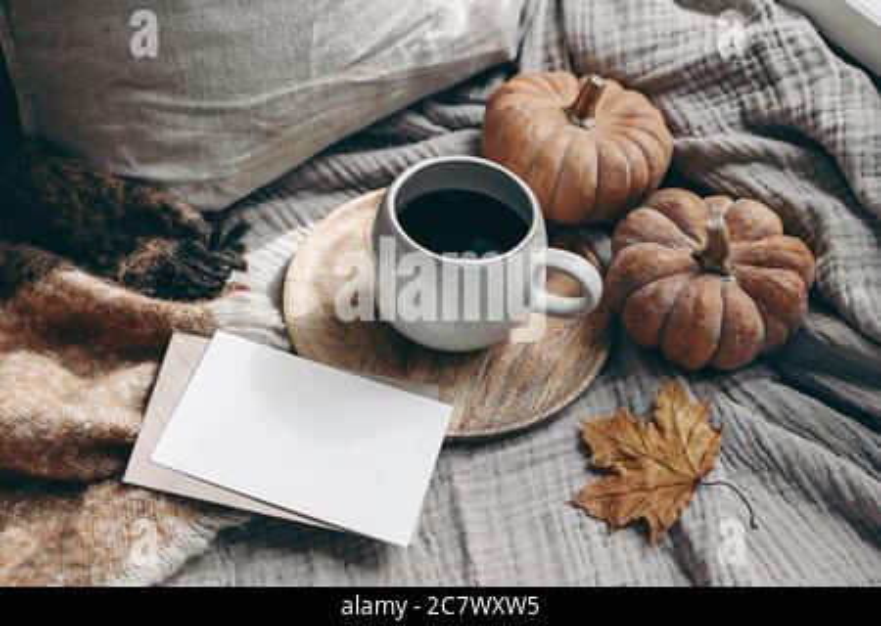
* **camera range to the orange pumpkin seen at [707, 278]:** 809 mm
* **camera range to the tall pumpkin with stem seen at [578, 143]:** 853 mm
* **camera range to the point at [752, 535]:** 777 mm
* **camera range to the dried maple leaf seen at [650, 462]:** 783 mm
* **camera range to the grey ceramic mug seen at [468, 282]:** 731 mm
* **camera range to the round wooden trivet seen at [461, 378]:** 788 mm
